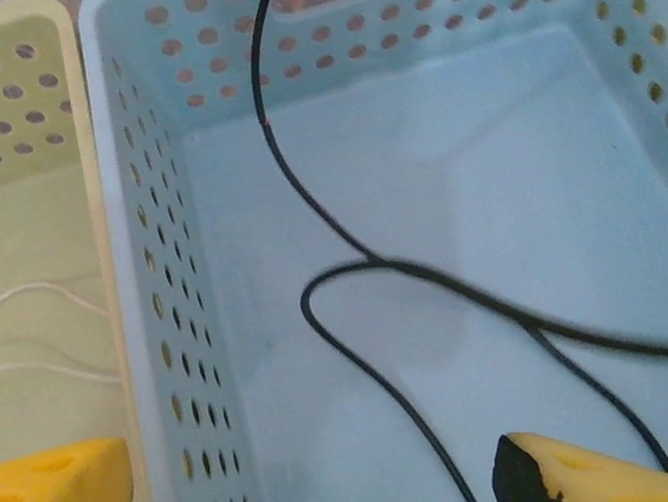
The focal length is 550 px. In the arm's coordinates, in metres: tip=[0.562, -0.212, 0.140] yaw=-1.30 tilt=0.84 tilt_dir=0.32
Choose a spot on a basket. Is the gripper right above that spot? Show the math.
Basket: pixel (518, 114)
Where the gripper would land: (327, 473)
Offset right in the image: about 0.087 m
Offset up in the image: about 0.146 m
Image right, in the arm's axes = (cos(yaw), sin(yaw)) = (cos(-1.30), sin(-1.30)) = (0.267, -0.964)
Image up, in the arm's axes = (-sin(yaw), cos(yaw)) = (0.964, 0.267)
Move = offset right * image right + offset up * image up = 0.087 * (0.267, -0.964) + 0.146 * (0.964, 0.267) = (0.164, -0.045) m
Target = tip + move = (0.562, -0.212) + (0.164, -0.045) = (0.726, -0.257) m
Length of the move = sqrt(0.164^2 + (-0.045)^2) = 0.170 m
Lined up (within 0.02 m)? 0.170 >= 0.02, so no
